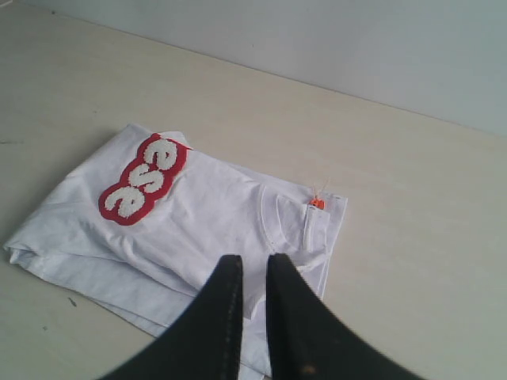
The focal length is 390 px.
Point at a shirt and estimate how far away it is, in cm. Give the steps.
Pixel: (214, 214)
Edge pixels: (136, 326), (219, 161)
Apparent size = sqrt((219 - 136)^2 + (326 - 161)^2) = 185 px
Physical size: about 20.6 cm
Distance = focal length * physical size / apparent size = 390 * 20.6 / 185 = 43.4 cm
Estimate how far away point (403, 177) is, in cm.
52.3
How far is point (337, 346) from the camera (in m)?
0.071
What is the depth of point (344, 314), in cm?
39.1
